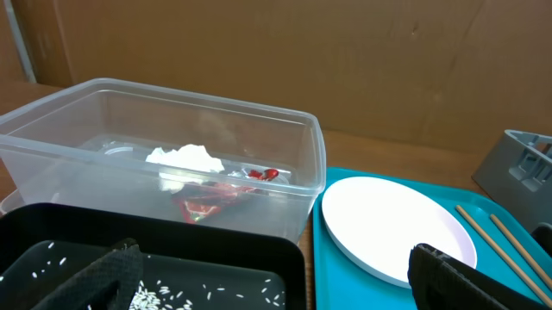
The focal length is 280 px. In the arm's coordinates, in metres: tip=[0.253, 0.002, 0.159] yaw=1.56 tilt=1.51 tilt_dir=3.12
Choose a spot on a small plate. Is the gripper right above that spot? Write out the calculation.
Small plate: at (384, 218)
Spot straight below the gripper: below the image
Gap right in the image ~ 0.175 m
Gap up in the image ~ 0.220 m
Image right, in the arm's axes = (cos(yaw), sin(yaw)) = (cos(1.56), sin(1.56)) = (0.011, 1.000)
Image up, in the arm's axes = (-sin(yaw), cos(yaw)) = (-1.000, 0.011)
Move = gap right * image right + gap up * image up = 0.175 * (0.011, 1.000) + 0.220 * (-1.000, 0.011) = (-0.218, 0.177) m
Goal = tip + move = (0.253, 0.002) + (-0.218, 0.177) = (0.035, 0.179) m
Length of the move = sqrt((-0.218)**2 + 0.177**2) = 0.281 m
Lined up (within 0.02 m)? 0.281 >= 0.02, so no
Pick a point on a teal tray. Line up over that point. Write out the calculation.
Teal tray: at (349, 289)
Spot straight below the gripper: below the image
Gap right in the image ~ 0.103 m
Gap up in the image ~ 0.110 m
Image right, in the arm's axes = (cos(yaw), sin(yaw)) = (cos(1.56), sin(1.56)) = (0.011, 1.000)
Image up, in the arm's axes = (-sin(yaw), cos(yaw)) = (-1.000, 0.011)
Move = gap right * image right + gap up * image up = 0.103 * (0.011, 1.000) + 0.110 * (-1.000, 0.011) = (-0.109, 0.104) m
Goal = tip + move = (0.253, 0.002) + (-0.109, 0.104) = (0.144, 0.106) m
Length of the move = sqrt((-0.109)**2 + 0.104**2) = 0.151 m
Lined up before moving (within 0.02 m)? 0.151 >= 0.02, so no
